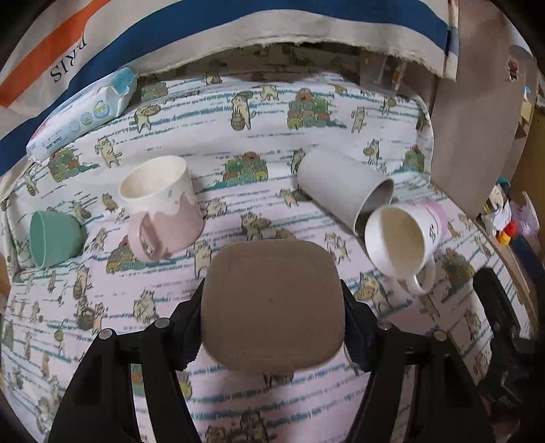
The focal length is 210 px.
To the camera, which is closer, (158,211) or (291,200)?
(158,211)

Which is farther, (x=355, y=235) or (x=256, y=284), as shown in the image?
(x=355, y=235)

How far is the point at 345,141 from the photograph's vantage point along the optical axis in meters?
0.323

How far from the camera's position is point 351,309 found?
85 millimetres

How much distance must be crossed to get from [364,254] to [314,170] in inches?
4.64

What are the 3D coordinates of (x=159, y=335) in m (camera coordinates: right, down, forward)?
(-0.043, 0.042, 0.065)

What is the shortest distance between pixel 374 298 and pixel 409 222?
85mm

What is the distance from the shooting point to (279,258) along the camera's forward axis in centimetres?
9.8

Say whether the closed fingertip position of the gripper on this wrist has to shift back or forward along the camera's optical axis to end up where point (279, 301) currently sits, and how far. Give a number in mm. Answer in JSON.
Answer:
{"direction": "back", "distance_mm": 45}

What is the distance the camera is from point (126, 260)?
22.4 centimetres

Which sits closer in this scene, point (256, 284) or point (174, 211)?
point (256, 284)

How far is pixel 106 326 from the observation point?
160 millimetres

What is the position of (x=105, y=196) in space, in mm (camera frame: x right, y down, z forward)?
(-262, -50, 253)

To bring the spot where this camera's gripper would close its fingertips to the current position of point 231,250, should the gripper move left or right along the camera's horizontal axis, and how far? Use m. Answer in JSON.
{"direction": "left", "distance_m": 0.020}

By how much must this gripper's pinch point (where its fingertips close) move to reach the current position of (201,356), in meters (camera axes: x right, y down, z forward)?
(-0.062, 0.080, 0.024)

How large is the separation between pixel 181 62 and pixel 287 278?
0.329 meters

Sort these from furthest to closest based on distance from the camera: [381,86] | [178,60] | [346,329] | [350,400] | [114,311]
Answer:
1. [381,86]
2. [178,60]
3. [114,311]
4. [350,400]
5. [346,329]

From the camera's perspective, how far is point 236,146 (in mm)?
278

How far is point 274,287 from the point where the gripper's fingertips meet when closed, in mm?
42

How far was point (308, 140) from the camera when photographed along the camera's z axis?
0.302 metres

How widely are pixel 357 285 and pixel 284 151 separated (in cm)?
22.0

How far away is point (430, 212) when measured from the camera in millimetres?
176

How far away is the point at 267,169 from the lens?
1.087ft

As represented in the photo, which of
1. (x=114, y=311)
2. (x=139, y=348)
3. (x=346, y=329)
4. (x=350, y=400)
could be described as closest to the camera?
(x=139, y=348)

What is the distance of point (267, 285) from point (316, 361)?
4.0cm

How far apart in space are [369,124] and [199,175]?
30.0 cm

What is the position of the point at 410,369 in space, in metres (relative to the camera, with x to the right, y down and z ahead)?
(0.132, 0.134, 0.131)
